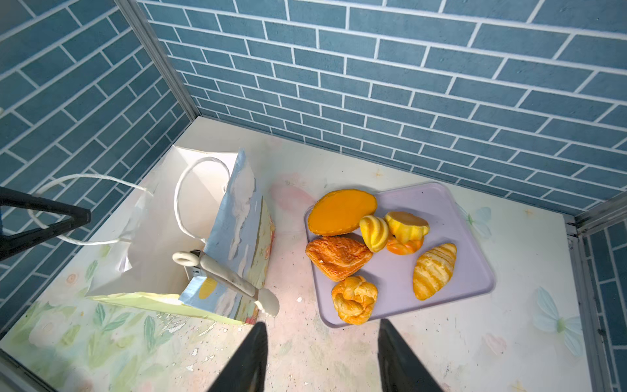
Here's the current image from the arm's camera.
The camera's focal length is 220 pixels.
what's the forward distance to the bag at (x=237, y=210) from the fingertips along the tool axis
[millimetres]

210

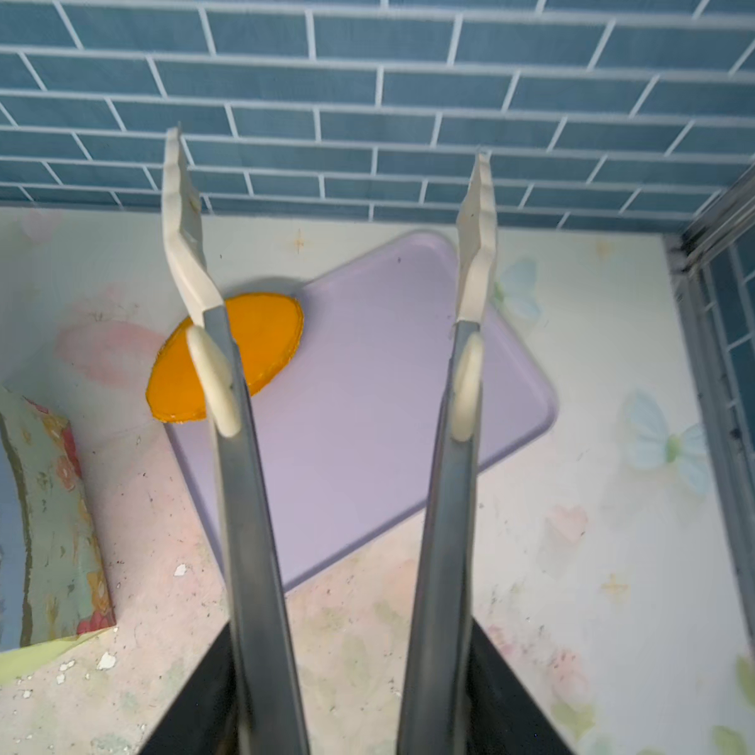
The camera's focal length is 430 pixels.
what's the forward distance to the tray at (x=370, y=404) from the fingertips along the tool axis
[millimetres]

350

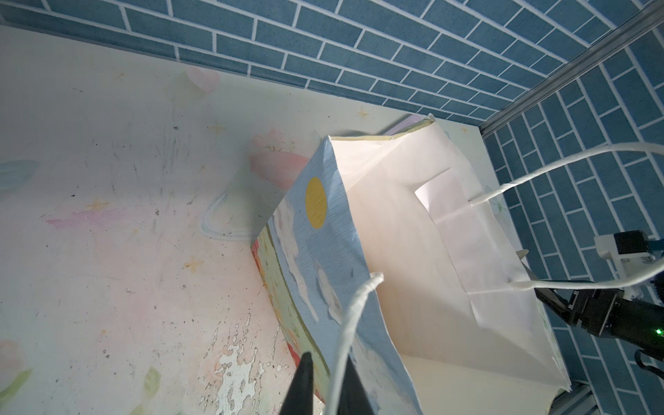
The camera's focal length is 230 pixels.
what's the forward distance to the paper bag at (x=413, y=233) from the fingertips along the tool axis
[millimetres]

141

